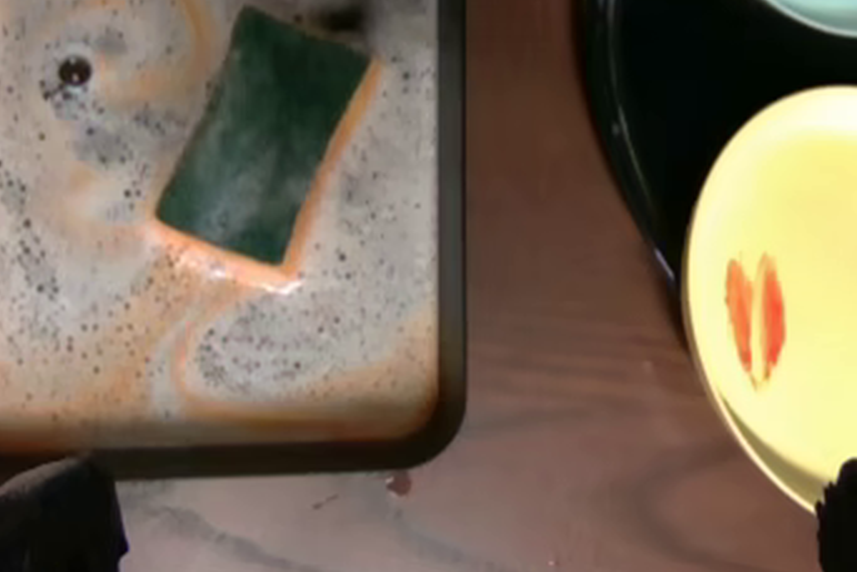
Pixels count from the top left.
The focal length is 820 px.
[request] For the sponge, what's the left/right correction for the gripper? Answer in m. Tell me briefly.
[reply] 0.069 metres left, more or less.
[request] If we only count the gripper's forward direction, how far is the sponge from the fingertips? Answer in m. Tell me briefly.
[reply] 0.209 metres ahead.
